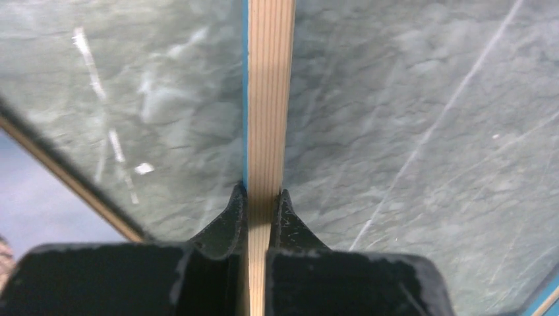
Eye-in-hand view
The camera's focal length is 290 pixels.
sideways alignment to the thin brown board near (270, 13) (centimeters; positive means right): 0.3
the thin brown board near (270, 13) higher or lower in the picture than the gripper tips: higher
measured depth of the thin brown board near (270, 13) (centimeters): 9.1
